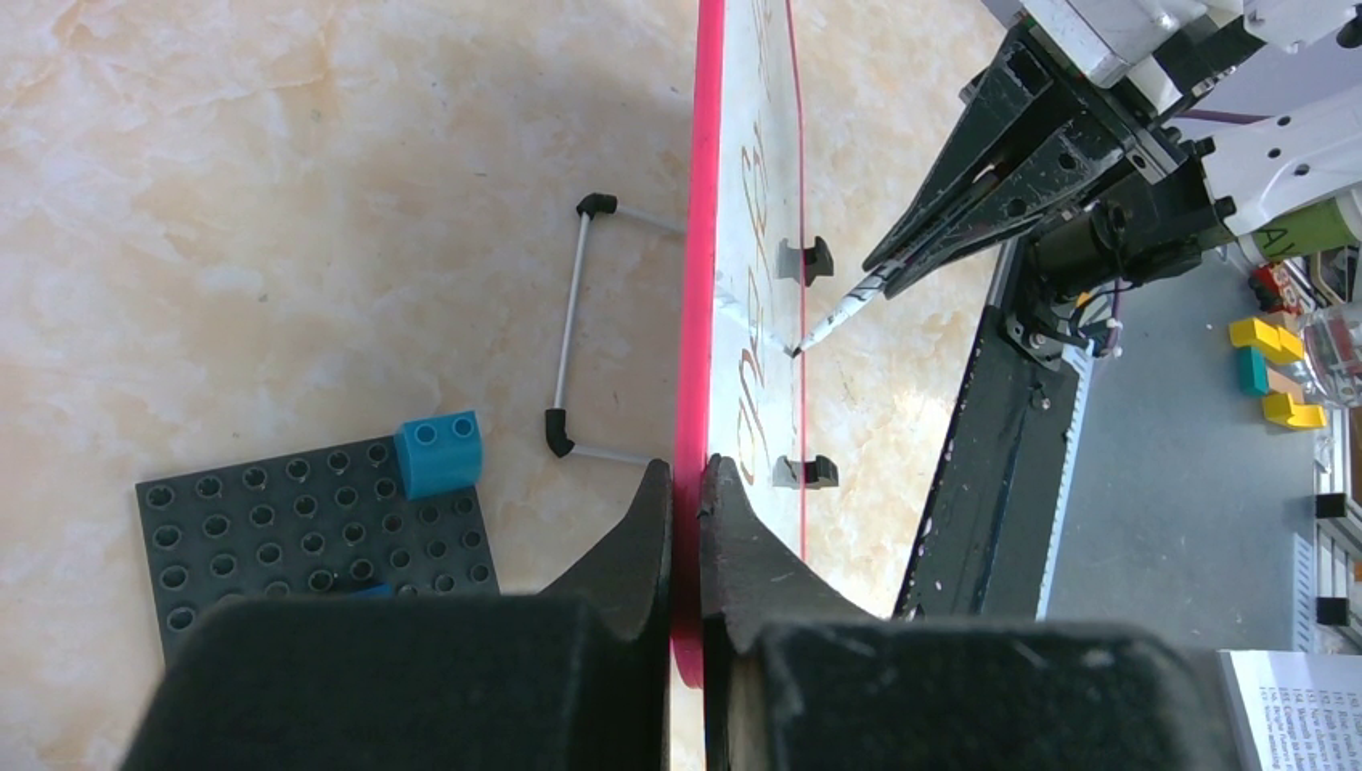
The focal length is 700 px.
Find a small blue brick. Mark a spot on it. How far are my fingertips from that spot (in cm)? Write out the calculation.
Where the fingertips would meet: at (692, 475), depth ≈ 14.9 cm
Small blue brick: at (437, 442), depth ≈ 29.8 cm
Ahead = object depth − fingertip depth = 29.8 − 14.9 = 14.9 cm
Right of the fingertips ≈ -11.0 cm
Down from the fingertips ≈ 0.5 cm
Distance = √(ahead² + right² + down²) = √(14.9² + (-11.0)² + 0.5²) = 18.5 cm
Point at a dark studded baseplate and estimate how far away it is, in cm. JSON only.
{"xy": [299, 522], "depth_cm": 29.2}
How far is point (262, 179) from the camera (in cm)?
32.7
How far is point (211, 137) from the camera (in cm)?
32.1
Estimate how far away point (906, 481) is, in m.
0.484
